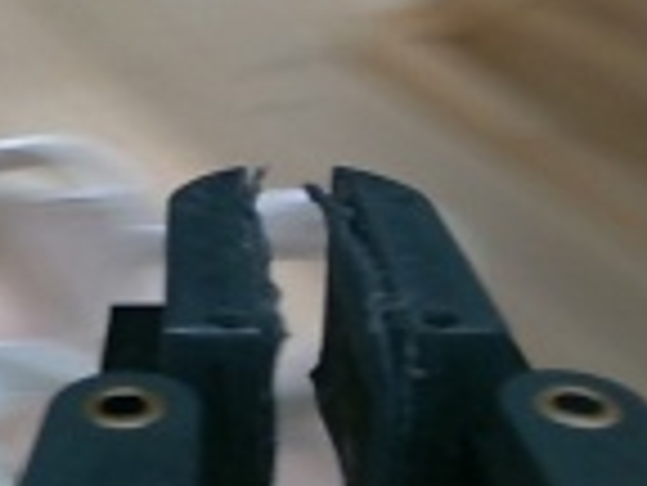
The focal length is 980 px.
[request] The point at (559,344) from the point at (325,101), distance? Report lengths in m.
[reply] About 0.119 meters
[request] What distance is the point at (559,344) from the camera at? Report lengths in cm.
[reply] About 26.8 centimeters
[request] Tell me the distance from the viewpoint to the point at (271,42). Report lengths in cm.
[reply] About 36.0 centimeters
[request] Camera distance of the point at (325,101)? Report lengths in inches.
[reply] About 13.3 inches
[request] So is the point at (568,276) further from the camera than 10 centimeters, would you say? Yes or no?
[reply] Yes
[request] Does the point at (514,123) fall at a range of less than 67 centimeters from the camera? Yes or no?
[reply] Yes
